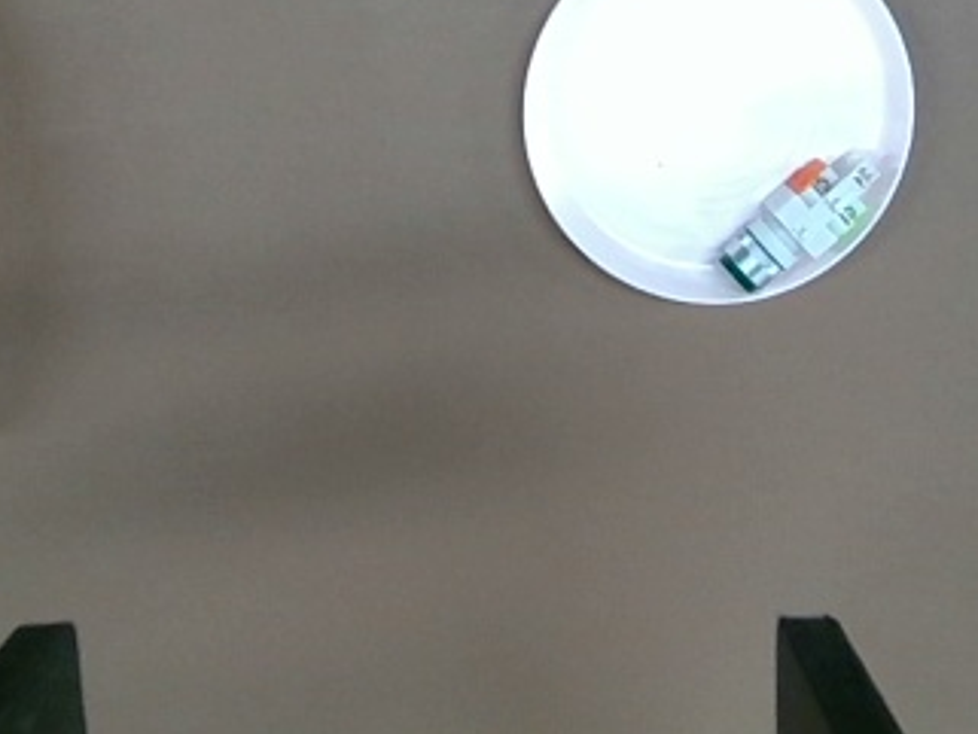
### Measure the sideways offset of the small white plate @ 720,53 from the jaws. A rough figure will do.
Right: 12 centimeters.

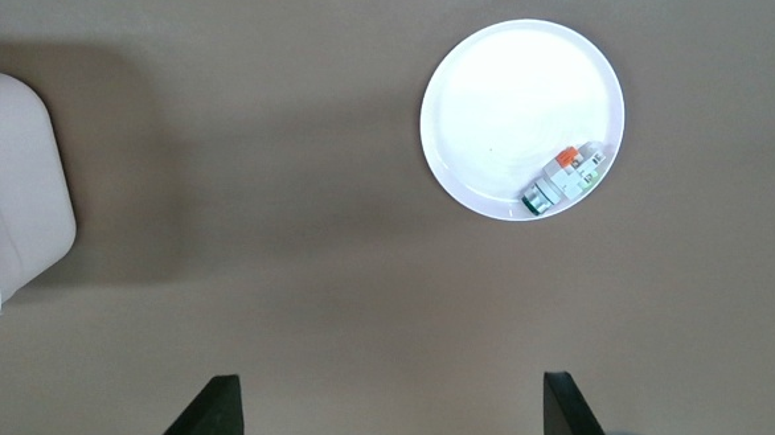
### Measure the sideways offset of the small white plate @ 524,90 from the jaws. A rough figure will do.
Right: 10 centimeters.

